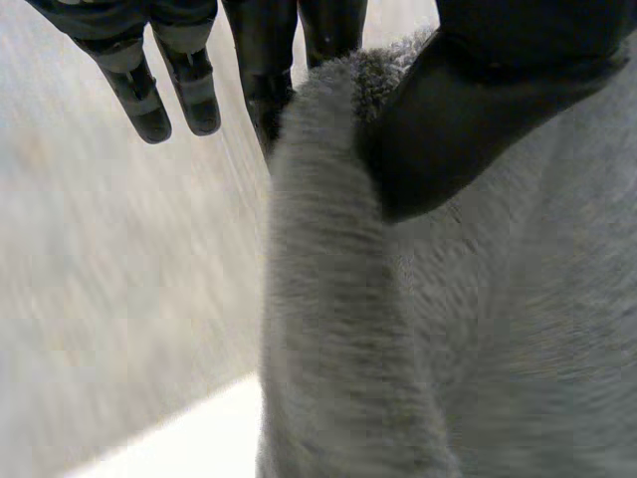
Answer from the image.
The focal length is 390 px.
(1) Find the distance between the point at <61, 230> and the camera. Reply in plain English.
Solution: Looking through the camera, the point at <61, 230> is about 0.497 m away.
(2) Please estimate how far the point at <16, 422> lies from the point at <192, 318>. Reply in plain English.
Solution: Taking depth into account, the point at <16, 422> and the point at <192, 318> are 0.237 m apart.
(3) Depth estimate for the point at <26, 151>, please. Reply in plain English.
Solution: From the lens, the point at <26, 151> is about 0.482 m away.
